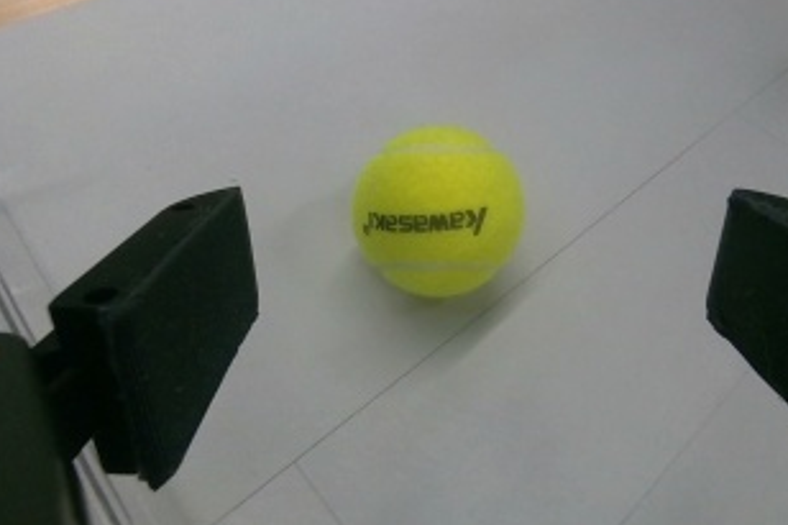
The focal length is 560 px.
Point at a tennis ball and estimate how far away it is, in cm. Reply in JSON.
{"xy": [438, 195], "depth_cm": 19.0}
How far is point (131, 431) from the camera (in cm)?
6.9
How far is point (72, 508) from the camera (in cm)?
4.8
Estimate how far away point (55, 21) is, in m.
0.311
